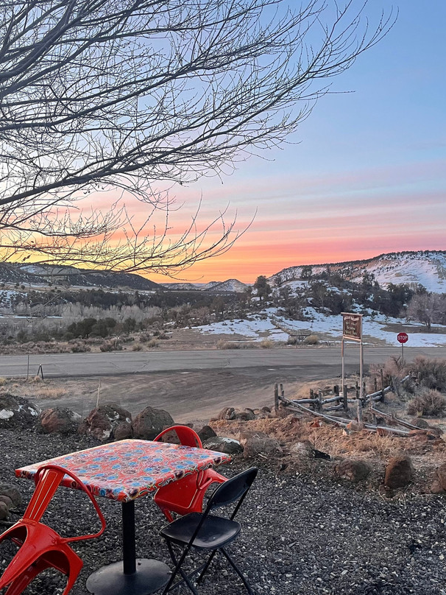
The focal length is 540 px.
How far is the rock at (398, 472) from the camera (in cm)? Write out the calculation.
Endpoints: (399, 456), (399, 488)
Real size ≈ 31.5 cm
Size in the image = 488 − 456 = 32 px
Distance = focal length × real size ÷ size in the image = 540 × 31.5 ÷ 32 = 531.6 cm
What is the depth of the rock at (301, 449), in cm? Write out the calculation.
Endpoints: (288, 449), (314, 449)
Real size ≈ 30.5 cm
Size in the image = 314 − 288 = 26 px
Distance = focal length × real size ÷ size in the image = 540 × 30.5 ÷ 26 = 633.5 cm
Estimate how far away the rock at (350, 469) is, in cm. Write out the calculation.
Endpoints: (334, 468), (370, 472)
Real size ≈ 37.5 cm
Size in the image = √((370 − 334)² + (472 − 468)²) = 36 px
Distance = focal length × real size ÷ size in the image = 540 × 37.5 ÷ 36 = 562.5 cm
